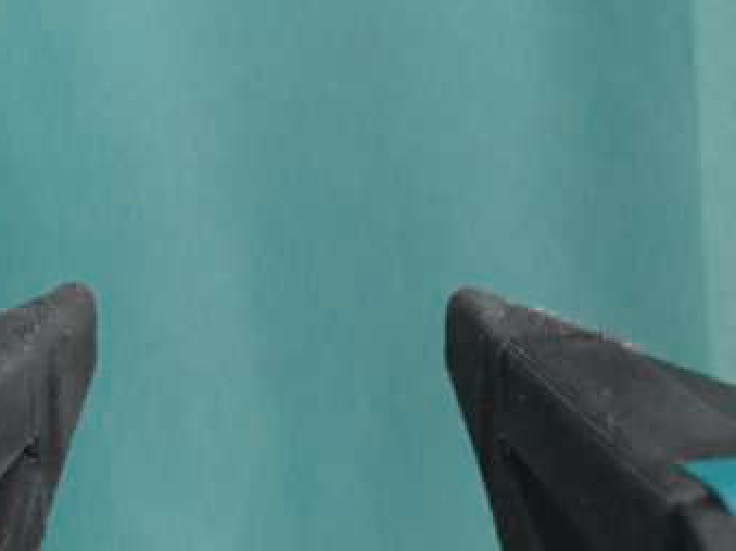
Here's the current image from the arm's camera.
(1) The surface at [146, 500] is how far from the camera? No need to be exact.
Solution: The estimated depth of the surface at [146, 500] from the camera is 0.25 metres.
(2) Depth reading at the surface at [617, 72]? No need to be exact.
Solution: The z-distance from the camera to the surface at [617, 72] is 0.28 metres.
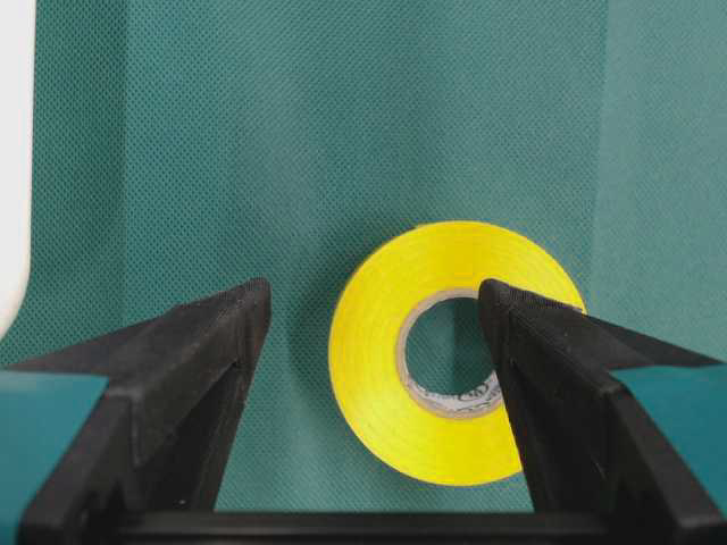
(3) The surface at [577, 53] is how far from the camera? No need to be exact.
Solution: The estimated depth of the surface at [577, 53] from the camera is 0.22 metres.
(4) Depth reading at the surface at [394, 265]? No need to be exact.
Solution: The z-distance from the camera to the surface at [394, 265] is 0.20 metres.
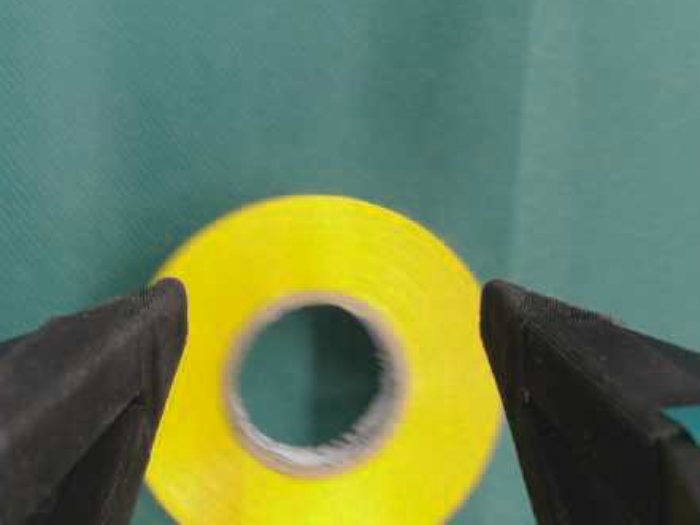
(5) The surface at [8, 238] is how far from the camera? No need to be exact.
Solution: The estimated depth of the surface at [8, 238] from the camera is 0.21 metres.
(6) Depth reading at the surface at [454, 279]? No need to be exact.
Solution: The z-distance from the camera to the surface at [454, 279] is 0.20 metres.
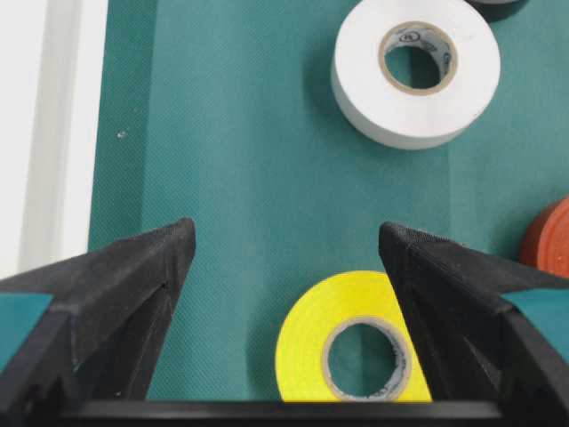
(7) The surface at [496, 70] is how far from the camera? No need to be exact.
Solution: The estimated depth of the surface at [496, 70] from the camera is 0.26 metres.
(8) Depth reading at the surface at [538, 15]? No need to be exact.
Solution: The z-distance from the camera to the surface at [538, 15] is 0.28 metres.
